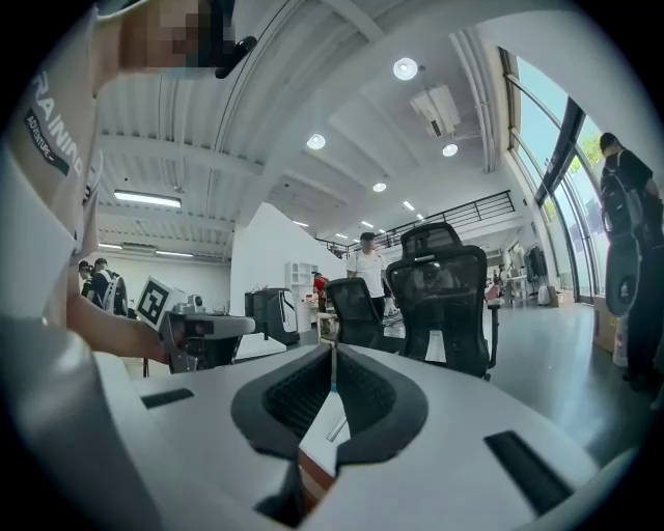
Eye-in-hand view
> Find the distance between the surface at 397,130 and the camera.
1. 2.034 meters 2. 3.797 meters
2
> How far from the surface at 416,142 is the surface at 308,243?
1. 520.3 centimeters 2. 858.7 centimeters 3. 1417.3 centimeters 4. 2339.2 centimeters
1
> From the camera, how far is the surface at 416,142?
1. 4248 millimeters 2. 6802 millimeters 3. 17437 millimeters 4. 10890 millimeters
1
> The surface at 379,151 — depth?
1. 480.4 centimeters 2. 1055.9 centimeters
1
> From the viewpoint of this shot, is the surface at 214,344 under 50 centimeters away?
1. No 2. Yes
2
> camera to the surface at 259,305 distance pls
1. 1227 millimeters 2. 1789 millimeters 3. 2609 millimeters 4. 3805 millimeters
3
